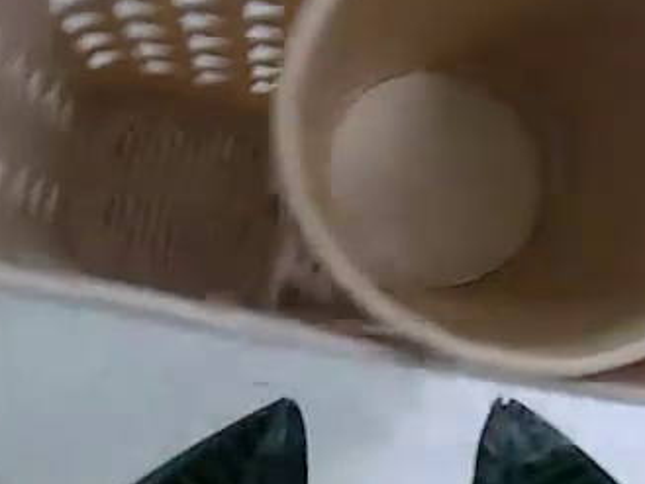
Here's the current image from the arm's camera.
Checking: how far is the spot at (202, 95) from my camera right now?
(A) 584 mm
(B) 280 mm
(B)
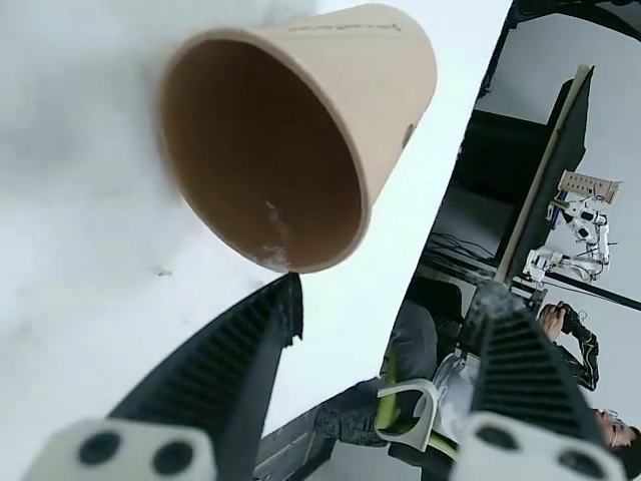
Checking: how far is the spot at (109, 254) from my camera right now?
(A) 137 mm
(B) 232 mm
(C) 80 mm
(A)
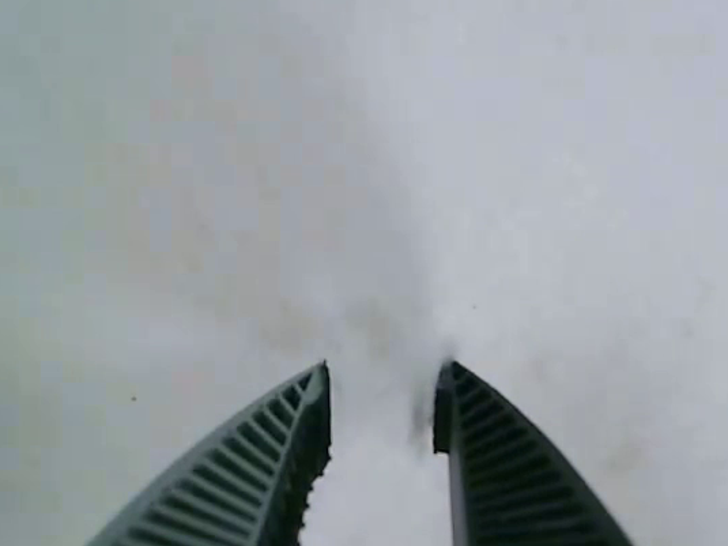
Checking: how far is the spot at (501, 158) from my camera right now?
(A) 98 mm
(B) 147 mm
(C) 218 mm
(B)
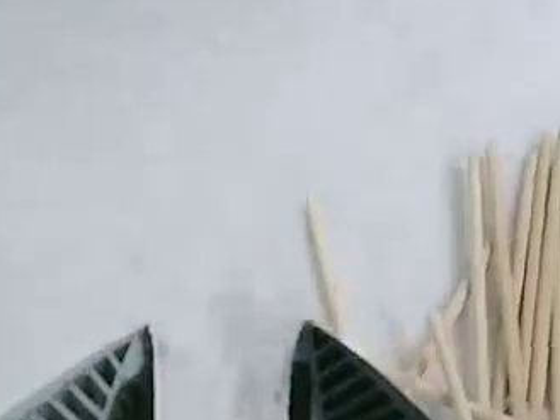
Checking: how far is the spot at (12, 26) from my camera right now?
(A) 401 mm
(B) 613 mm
(A)
